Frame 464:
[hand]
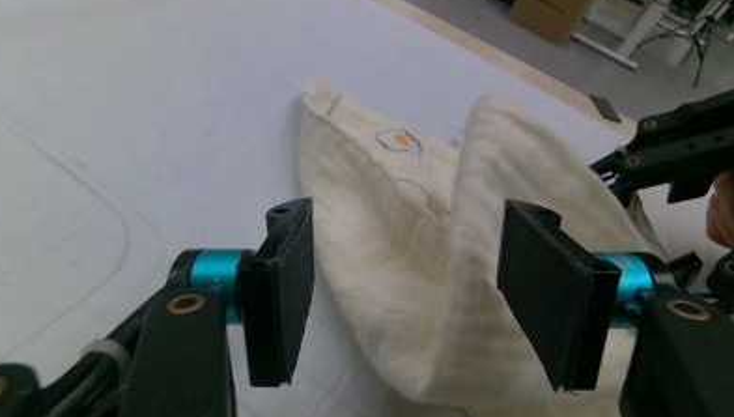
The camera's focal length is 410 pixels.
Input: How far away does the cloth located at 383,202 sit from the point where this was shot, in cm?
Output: 19.0cm
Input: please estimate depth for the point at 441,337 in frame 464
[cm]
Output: 13.3cm
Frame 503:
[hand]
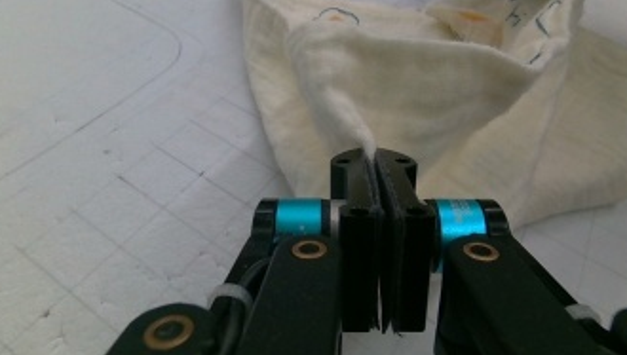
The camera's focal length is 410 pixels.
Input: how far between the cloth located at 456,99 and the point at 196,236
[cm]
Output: 10.7cm
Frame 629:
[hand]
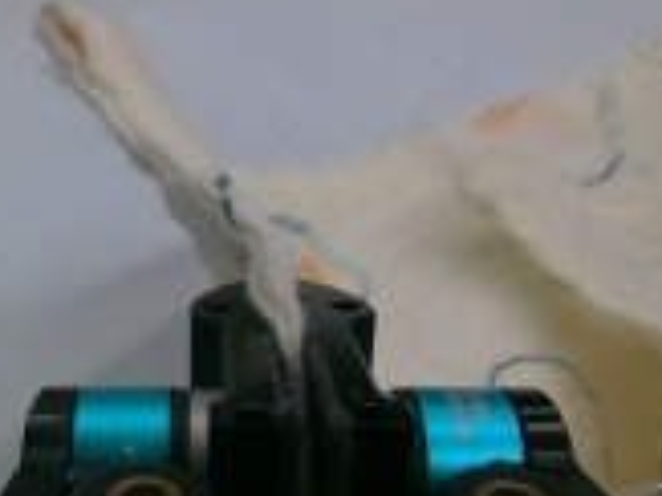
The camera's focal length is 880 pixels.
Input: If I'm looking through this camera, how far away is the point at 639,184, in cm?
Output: 25.5cm
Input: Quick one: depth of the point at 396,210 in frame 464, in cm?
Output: 18.6cm
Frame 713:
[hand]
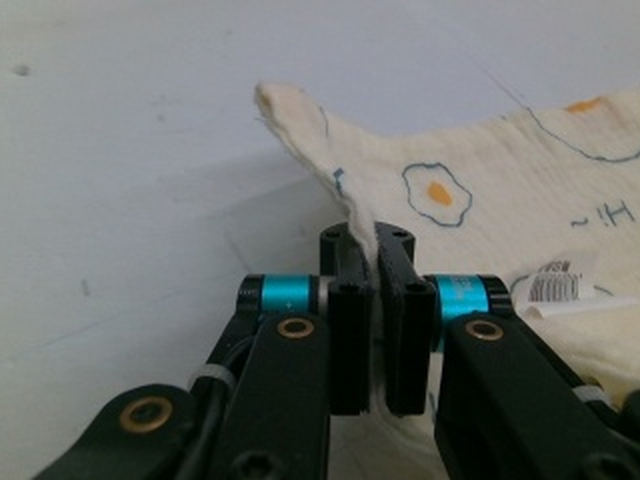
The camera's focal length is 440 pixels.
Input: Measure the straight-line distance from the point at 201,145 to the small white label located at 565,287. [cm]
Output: 13.0cm
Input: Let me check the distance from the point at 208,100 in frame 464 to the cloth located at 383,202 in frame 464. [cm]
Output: 11.5cm
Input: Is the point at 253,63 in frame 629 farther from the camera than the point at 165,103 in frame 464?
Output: yep
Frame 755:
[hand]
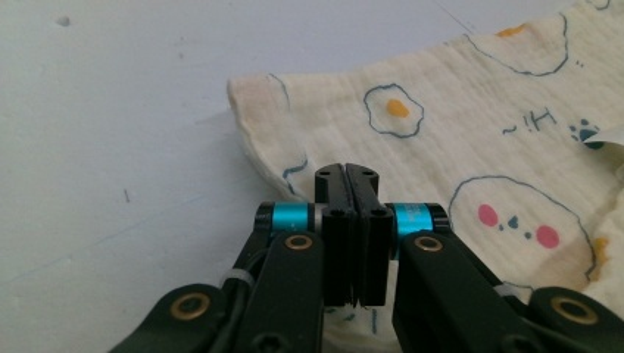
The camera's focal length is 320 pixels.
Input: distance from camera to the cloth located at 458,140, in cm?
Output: 14.3cm
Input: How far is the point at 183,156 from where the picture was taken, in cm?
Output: 12.1cm
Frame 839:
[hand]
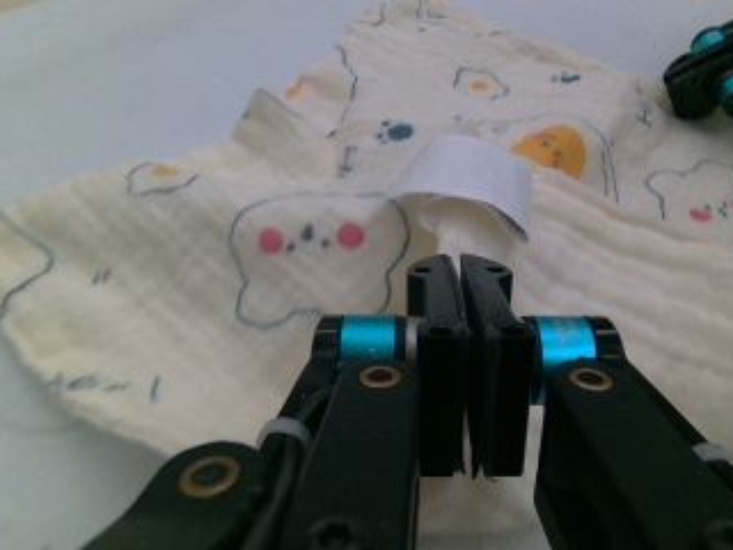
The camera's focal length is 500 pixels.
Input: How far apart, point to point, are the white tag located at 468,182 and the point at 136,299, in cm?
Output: 11.4cm
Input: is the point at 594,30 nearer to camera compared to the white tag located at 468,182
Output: nope
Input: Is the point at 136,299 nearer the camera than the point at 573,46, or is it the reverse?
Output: the point at 136,299
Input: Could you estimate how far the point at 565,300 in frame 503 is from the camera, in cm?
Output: 6.4cm
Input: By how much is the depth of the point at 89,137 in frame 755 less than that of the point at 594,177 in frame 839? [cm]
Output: 8.8cm
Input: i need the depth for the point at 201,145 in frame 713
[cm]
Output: 15.8cm
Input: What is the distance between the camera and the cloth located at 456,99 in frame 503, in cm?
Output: 14.9cm
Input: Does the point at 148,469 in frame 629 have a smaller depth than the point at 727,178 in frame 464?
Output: yep
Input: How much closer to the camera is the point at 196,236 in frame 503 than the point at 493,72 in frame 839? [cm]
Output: 10.7cm
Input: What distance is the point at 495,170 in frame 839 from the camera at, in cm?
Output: 16.2cm
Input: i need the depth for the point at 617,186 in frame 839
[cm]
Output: 20.7cm
